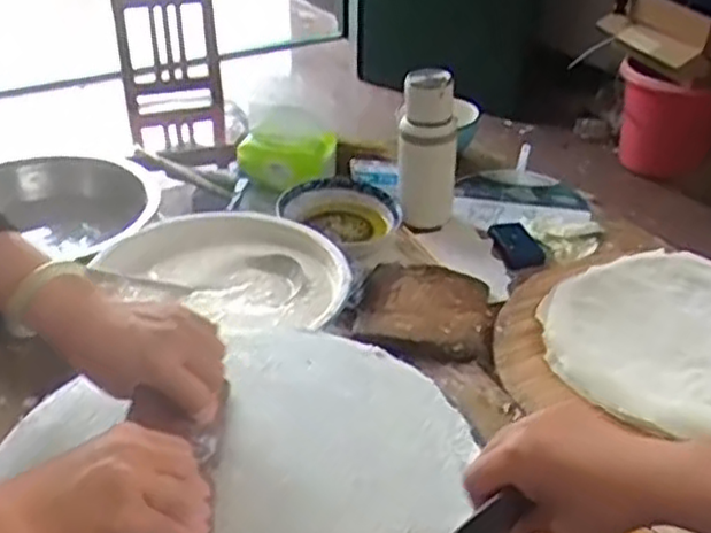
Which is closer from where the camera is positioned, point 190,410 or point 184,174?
point 190,410

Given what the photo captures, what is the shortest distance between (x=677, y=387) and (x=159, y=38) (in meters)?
1.584

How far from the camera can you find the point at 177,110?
2153 mm

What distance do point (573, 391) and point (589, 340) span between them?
118mm

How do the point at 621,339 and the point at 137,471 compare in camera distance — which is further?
the point at 621,339

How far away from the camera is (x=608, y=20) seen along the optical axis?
266.5cm

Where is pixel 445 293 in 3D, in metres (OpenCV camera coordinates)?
(0.112, 0.034, 1.039)

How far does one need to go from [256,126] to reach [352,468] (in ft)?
2.570

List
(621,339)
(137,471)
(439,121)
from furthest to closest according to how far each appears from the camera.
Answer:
1. (439,121)
2. (621,339)
3. (137,471)

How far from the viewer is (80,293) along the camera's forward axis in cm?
60.2

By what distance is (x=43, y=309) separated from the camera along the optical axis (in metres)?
0.603

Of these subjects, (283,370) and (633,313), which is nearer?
(283,370)

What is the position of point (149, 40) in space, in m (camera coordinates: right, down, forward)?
(-0.508, -0.558, 2.072)

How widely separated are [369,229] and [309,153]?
153mm

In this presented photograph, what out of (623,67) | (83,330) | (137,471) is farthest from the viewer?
(623,67)

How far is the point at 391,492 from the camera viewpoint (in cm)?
60.5

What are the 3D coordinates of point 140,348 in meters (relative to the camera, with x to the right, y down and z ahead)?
(-0.153, 0.058, 0.596)

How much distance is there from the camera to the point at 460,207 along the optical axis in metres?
1.267

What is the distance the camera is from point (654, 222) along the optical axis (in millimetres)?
2546

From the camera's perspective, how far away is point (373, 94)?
2.864 meters

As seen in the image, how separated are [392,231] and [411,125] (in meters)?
0.152

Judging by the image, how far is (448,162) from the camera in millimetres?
1182

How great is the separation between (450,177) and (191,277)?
1.390 ft
